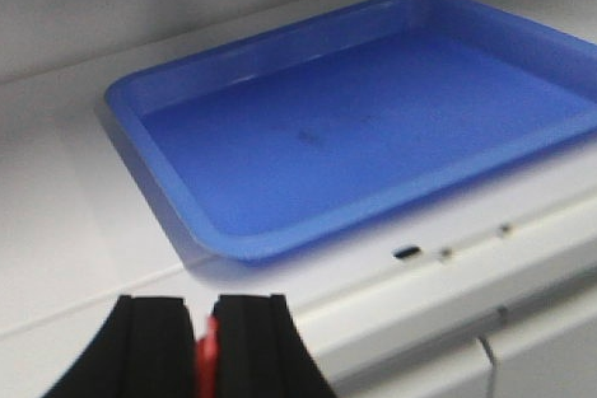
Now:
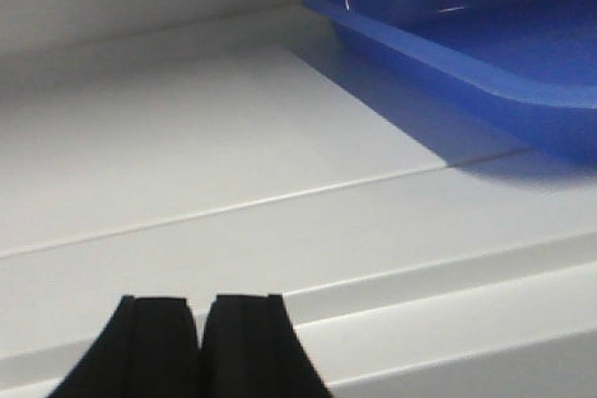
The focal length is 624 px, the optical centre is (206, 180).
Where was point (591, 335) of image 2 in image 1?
hidden
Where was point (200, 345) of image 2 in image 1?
on the gripper
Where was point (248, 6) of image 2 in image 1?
[69, 57]
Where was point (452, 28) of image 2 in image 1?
[211, 107]
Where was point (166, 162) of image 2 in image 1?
[3, 268]
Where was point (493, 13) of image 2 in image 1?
[241, 87]
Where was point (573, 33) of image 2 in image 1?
[282, 119]
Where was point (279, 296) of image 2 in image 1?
on the gripper
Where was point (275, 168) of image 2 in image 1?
[75, 273]
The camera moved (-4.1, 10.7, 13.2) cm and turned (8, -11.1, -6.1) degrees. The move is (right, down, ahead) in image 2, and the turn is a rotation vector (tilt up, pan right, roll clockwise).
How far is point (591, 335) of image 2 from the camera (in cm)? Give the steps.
In image 1: hidden, so can't triangulate
Depth ~ 14.2 cm
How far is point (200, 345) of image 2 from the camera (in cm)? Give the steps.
In image 1: it moves with the camera, so can't triangulate
Depth ~ 10.1 cm
